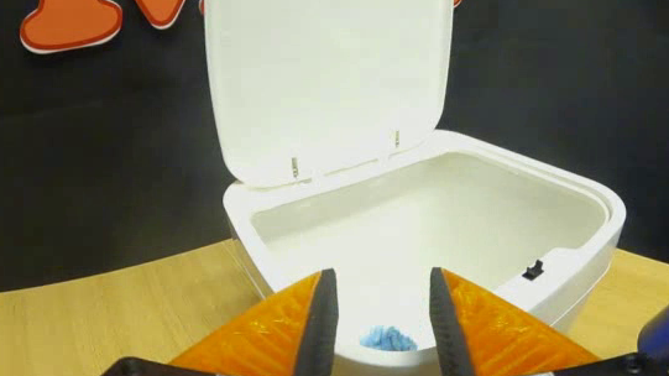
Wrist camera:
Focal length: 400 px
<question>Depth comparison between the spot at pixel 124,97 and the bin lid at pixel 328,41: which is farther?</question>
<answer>The spot at pixel 124,97.</answer>
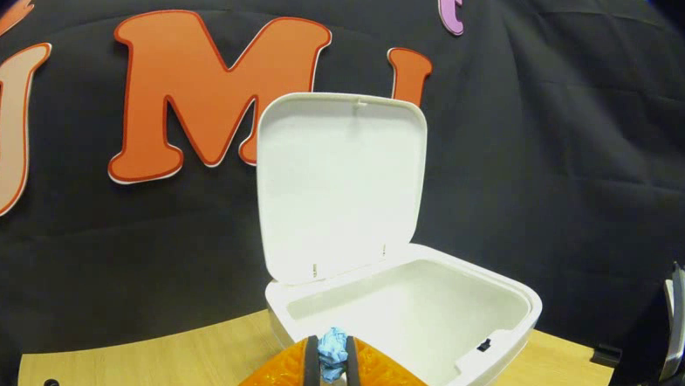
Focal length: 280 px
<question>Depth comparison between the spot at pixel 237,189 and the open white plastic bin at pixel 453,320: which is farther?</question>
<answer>The spot at pixel 237,189.</answer>
